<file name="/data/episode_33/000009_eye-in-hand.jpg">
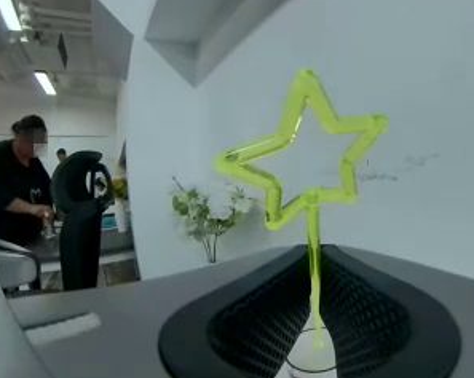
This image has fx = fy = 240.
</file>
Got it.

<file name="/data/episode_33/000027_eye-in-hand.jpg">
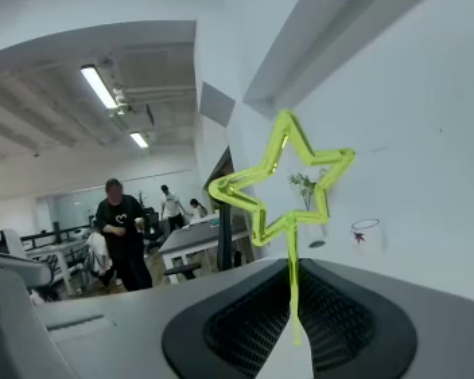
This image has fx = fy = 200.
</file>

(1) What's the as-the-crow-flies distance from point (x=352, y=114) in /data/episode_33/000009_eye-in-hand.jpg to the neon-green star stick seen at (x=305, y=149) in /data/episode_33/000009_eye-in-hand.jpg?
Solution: ~9.0 centimeters
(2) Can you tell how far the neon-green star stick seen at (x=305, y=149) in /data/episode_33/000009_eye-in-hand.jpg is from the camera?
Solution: ~31.5 centimeters
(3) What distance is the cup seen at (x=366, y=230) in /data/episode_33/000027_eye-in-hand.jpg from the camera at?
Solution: ~44.2 centimeters
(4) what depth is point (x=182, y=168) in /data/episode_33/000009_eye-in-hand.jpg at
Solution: ~70.7 centimeters
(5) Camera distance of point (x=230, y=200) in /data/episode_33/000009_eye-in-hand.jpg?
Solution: ~38.3 centimeters
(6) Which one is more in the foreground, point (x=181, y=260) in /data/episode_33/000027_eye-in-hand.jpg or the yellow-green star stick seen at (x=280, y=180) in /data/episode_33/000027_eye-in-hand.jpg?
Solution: the yellow-green star stick seen at (x=280, y=180) in /data/episode_33/000027_eye-in-hand.jpg
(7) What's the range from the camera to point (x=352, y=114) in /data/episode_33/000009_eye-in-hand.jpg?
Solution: ~23.7 centimeters
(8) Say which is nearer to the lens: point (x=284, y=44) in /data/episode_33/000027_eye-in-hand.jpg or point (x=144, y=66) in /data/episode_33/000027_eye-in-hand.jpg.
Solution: point (x=284, y=44) in /data/episode_33/000027_eye-in-hand.jpg
